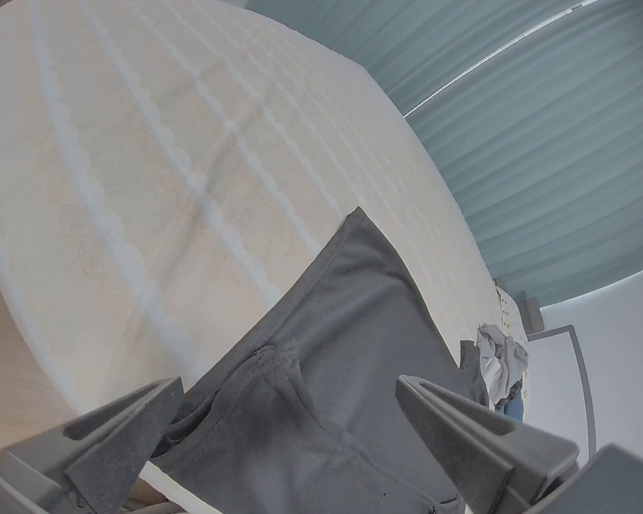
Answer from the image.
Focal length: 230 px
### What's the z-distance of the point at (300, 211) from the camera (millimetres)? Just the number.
242

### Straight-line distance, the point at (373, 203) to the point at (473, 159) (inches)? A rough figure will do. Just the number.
55

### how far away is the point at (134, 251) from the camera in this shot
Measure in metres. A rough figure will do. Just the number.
0.12

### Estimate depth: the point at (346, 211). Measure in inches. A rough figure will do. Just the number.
12

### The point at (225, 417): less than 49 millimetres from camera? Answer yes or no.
No.

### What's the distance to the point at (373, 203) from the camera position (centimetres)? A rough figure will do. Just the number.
37

